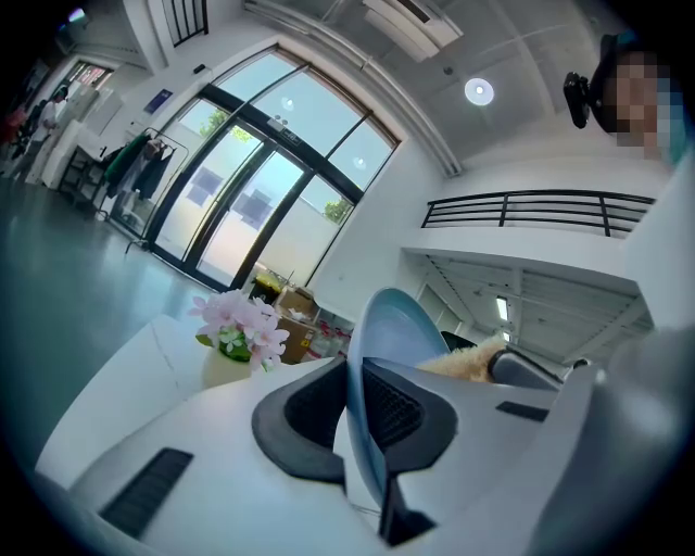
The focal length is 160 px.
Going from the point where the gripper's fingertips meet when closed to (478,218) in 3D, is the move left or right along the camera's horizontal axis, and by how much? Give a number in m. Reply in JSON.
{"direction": "right", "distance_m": 2.144}

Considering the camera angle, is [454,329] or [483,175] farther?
[454,329]

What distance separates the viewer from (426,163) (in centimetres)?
302.4

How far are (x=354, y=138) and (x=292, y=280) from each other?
284.3 centimetres

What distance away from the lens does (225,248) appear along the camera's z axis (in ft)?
6.630

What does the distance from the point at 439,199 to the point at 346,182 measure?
211.0cm

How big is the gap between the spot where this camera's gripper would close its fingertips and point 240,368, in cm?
27.4

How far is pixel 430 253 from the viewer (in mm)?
2675

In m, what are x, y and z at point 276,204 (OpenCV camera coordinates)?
(-1.072, -1.100, 2.224)

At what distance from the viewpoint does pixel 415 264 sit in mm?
3303

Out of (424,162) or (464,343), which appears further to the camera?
(424,162)

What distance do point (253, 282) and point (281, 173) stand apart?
170.0cm

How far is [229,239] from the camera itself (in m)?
2.027

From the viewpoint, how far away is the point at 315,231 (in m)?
2.576

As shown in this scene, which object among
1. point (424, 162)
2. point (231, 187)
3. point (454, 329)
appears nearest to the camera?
point (231, 187)

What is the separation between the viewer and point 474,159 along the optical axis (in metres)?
2.565

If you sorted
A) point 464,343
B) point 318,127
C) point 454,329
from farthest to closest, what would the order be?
point 454,329
point 318,127
point 464,343

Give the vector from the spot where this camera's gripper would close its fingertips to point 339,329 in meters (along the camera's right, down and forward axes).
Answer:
(-0.134, 0.697, 2.207)

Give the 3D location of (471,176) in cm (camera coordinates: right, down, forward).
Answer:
(263.6, -216.8, 267.3)

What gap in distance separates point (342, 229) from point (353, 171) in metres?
1.151

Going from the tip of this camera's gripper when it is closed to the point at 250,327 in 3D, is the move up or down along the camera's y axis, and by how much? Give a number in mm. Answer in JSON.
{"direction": "down", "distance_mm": 27}

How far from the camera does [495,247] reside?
1678mm

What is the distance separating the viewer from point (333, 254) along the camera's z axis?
2.524 meters

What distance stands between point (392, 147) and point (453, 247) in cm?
250.9

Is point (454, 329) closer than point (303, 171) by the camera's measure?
No

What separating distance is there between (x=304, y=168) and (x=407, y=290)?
9.817 ft

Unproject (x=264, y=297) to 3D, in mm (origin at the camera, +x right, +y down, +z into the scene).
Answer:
(-1139, 260, 2089)
